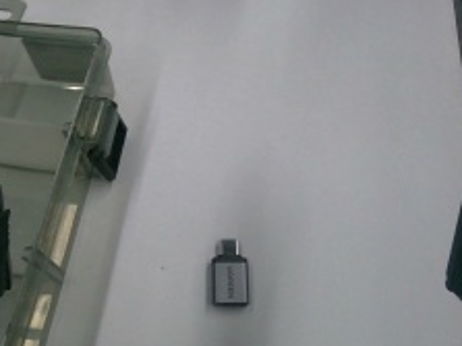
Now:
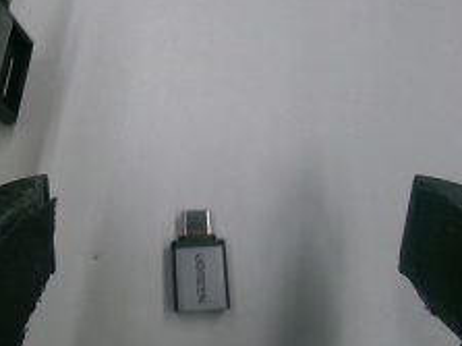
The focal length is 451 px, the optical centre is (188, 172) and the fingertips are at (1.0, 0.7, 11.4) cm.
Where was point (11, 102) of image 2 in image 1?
[113, 165]
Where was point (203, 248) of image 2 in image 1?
[232, 263]
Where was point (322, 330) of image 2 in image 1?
[311, 321]
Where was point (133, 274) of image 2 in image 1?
[187, 279]
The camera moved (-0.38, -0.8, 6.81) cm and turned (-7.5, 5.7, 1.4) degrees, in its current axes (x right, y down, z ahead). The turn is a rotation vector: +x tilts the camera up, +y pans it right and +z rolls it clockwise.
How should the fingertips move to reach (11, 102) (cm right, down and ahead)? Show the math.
In image 1: (113, 165)
Lens distortion: small
With the camera's turn undone = (113, 165) rotated by (7.5, -5.7, -1.4) degrees = (64, 107)
Parallax in x = 64 − 11 = 53 px
Pixels from centre = 64 − 188 = -124 px
Depth = (focal length × move right − pixels from centre × move ahead) / parallax = (451 × (-0.38) − (-124) × 6.81) / 53 = (-171.38 − (-844.44)) / 53 = 673.06 / 53 = 12.7 cm
Right of the camera = (x − centre x) × depth / focal length = (11 − 188) × 12.7 / 451 = -5.0 cm
Down from the camera = (y − centre y) × depth / focal length = (102 − 172) × 12.7 / 451 = -2.0 cm
From the fingertips = (right, down, depth) − fingertips = (-5.0, -2.0, 12.7) − (1.0, 0.7, 11.4) = (-6.0, -2.7, 1.3) cm
Between the fingers? no
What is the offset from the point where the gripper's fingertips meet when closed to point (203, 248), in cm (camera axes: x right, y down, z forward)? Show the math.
In image 1: (232, 263)
Lens distortion: small
With the camera's turn undone = (232, 263) rotated by (7.5, -5.7, -1.4) degrees = (188, 202)
Parallax in y = 202 − 248 = -46 px
Pixels from centre = 202 − 172 = 30 px
Depth = (focal length × move down − pixels from centre × move ahead) / parallax = (451 × (-0.8) − 30 × 6.81) / (-46) = (-360.8 − 204.3) / (-46) = -565.1 / (-46) = 12.3 cm
Right of the camera = (x − centre x) × depth / focal length = (203 − 188) × 12.3 / 451 = 0.4 cm
Down from the camera = (y − centre y) × depth / focal length = (248 − 172) × 12.3 / 451 = 2.1 cm
From the fingertips = (right, down, depth) − fingertips = (0.4, 2.1, 12.3) − (1.0, 0.7, 11.4) = (-0.6, 1.4, 0.9) cm
Between the fingers? maybe
